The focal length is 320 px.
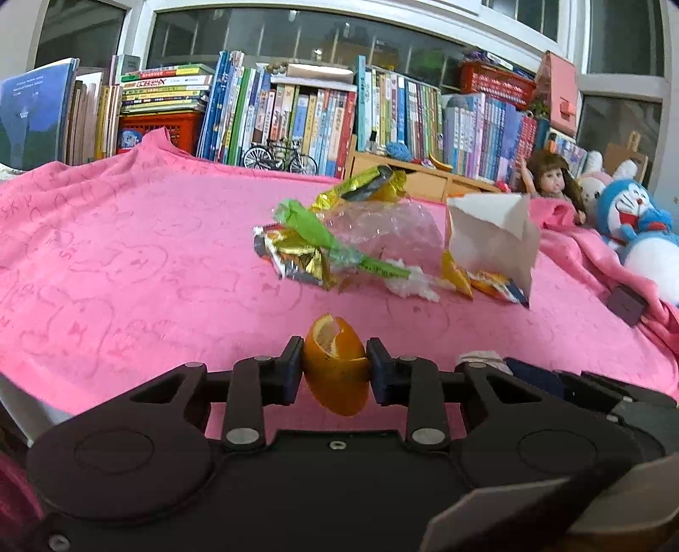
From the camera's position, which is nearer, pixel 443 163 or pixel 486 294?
pixel 486 294

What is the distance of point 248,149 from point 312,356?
0.675m

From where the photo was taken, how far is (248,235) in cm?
36.0

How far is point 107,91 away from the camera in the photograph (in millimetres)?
484

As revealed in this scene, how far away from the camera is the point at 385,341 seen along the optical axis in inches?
9.29

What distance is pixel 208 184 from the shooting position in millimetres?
535

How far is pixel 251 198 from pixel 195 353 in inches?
13.82

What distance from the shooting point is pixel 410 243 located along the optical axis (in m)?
0.328

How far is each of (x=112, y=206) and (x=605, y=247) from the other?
0.831m

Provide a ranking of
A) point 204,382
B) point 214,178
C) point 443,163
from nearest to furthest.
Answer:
point 204,382 < point 214,178 < point 443,163

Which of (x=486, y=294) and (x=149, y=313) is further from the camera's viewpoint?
(x=486, y=294)

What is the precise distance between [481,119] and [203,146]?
2.238 ft

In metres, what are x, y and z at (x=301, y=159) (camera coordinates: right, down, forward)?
(-0.085, -0.258, 0.724)

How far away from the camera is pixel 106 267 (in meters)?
0.245

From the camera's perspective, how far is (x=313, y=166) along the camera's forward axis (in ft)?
2.392

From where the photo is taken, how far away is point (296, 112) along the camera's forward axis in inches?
27.11

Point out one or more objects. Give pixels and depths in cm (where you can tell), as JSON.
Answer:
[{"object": "shiny gold wrapper", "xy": [297, 258], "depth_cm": 28.9}, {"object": "green wrapper", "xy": [306, 230], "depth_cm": 28.4}, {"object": "blue plush toy", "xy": [632, 212]}, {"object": "pink cloth", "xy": [127, 263], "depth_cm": 25.9}]

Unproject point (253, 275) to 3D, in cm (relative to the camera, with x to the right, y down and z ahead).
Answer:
(-7.7, 0.7, 28.6)
